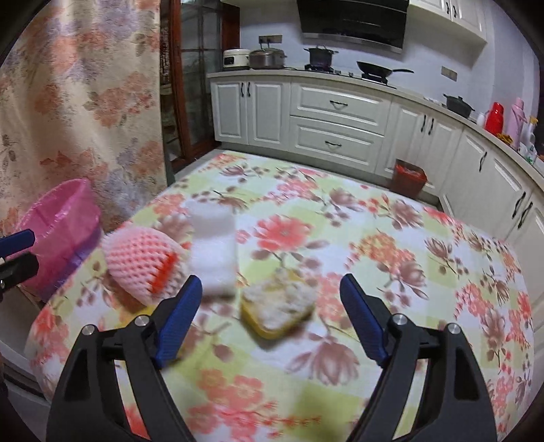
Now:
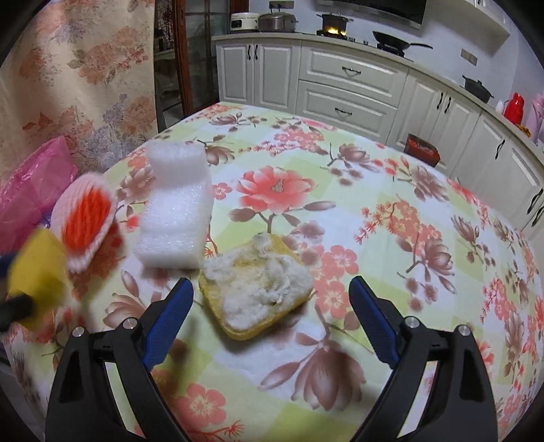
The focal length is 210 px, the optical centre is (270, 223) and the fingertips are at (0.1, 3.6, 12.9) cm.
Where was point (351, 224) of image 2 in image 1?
[341, 256]
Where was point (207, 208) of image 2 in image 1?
[235, 251]
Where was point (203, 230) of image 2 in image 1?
[235, 267]
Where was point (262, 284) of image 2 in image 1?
[283, 300]
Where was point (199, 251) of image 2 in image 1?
[234, 282]
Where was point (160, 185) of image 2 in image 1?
[201, 235]
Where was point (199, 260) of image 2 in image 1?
[235, 289]
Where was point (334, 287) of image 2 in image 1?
[331, 301]
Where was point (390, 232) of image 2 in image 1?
[371, 259]
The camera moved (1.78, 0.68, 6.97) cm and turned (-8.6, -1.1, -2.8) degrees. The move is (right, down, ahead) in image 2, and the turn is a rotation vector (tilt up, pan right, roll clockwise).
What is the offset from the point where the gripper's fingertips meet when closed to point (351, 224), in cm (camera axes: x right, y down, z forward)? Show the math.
Match in image 1: (341, 256)
Lens distortion: small
Corrected for the turn = (341, 256) rotated by (8.6, 1.1, 2.8) degrees = (344, 228)
Disparity in x = 344 − 351 = -7 px, too small to triangulate
Depth by eye ≈ 18.5 cm
Right of the camera ≈ 7.4 cm
Down from the camera ≈ 0.1 cm
From the fingertips = (right, down, depth) − fingertips = (7.4, 0.1, 18.5) − (0.1, 3.6, 12.9) = (7.3, -3.5, 5.6) cm
Between the fingers? no
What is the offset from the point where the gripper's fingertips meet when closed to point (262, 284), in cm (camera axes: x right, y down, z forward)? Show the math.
Match in image 1: (283, 300)
Lens distortion: small
Corrected for the turn = (283, 300) rotated by (8.6, 1.1, 2.8) degrees = (284, 267)
Disparity in x = 284 − 262 = 22 px
Pixels from centre = 284 − 270 = 14 px
Depth = (focal length × move right − pixels from centre × move ahead) / disparity = (210 × 1.78 − 14 × 6.97) / 22 = (373.8 − 97.58) / 22 = 276.22 / 22 = 12.6 cm
Right of the camera = (x − centre x) × depth / focal length = (262 − 270) × 12.6 / 210 = -0.5 cm
Down from the camera = (y − centre y) × depth / focal length = (284 − 223) × 12.6 / 210 = 3.7 cm
From the fingertips = (right, down, depth) − fingertips = (-0.5, 3.7, 12.6) − (0.1, 3.6, 12.9) = (-0.6, 0.1, -0.3) cm
Between the fingers? yes
